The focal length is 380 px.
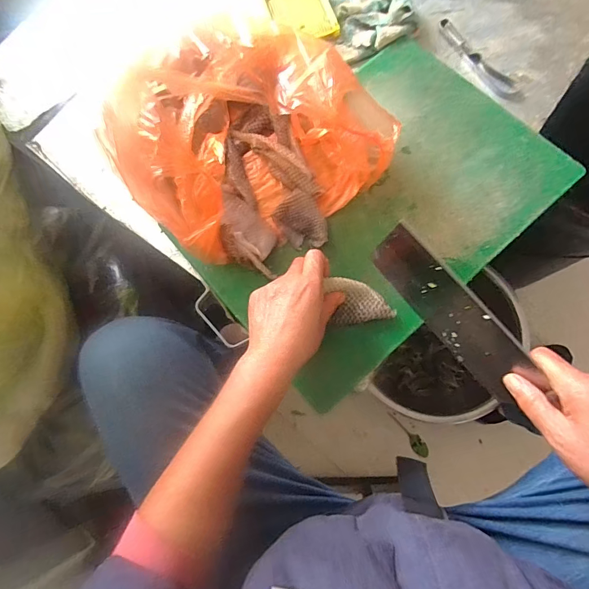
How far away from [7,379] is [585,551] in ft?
2.096

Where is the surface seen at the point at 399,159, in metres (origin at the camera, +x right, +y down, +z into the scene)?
(0.140, -0.179, 0.512)

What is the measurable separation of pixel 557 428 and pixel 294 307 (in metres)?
0.244

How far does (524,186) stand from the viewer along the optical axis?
19.50 inches

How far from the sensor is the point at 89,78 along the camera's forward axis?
0.588m

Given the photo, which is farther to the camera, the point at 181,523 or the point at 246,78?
the point at 246,78

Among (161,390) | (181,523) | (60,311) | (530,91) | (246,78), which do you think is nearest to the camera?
(181,523)

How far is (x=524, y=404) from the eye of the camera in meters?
0.333

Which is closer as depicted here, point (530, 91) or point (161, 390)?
point (161, 390)

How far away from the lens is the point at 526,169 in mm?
502

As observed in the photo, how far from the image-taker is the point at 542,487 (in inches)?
17.10

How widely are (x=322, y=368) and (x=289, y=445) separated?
43.3 centimetres

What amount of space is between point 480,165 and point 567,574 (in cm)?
47.1

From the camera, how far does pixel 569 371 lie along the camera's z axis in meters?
0.308

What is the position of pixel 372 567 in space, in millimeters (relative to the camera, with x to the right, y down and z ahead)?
(50, 177, 242)

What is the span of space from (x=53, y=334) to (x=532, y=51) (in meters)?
0.787

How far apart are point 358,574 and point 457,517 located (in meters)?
0.264

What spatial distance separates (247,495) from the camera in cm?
41.5

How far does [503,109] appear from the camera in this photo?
20.97 inches

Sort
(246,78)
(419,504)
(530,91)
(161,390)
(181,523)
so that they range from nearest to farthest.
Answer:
1. (181,523)
2. (419,504)
3. (161,390)
4. (246,78)
5. (530,91)

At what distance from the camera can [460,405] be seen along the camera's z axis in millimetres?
825

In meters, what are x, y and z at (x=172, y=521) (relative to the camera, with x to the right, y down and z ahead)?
(-0.099, 0.186, 0.305)
